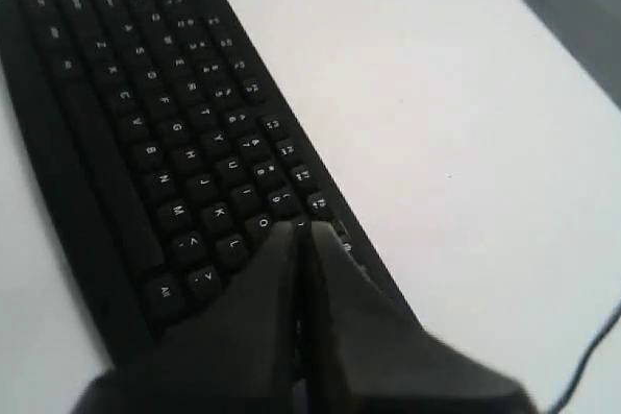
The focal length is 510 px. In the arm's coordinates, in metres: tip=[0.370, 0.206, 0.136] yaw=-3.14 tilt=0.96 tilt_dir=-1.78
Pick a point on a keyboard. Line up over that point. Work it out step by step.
Keyboard: pixel (171, 152)
Spot straight below the gripper: (194, 382)
Gap right in the image ~ -0.029 m
Gap up in the image ~ 0.110 m
Image right, in the arm's axes = (cos(yaw), sin(yaw)) = (cos(-3.14), sin(-3.14)) = (-1.000, -0.002)
Image up, in the arm's axes = (-sin(yaw), cos(yaw)) = (0.002, -1.000)
Move = gap right * image right + gap up * image up = -0.029 * (-1.000, -0.002) + 0.110 * (0.002, -1.000) = (0.029, -0.110) m
Target = tip + move = (0.370, 0.206) + (0.029, -0.110) = (0.399, 0.096) m
Distance to move = sqrt(0.029**2 + (-0.110)**2) = 0.114 m
Lined up before the move (within 0.02 m)? 0.114 >= 0.02, so no
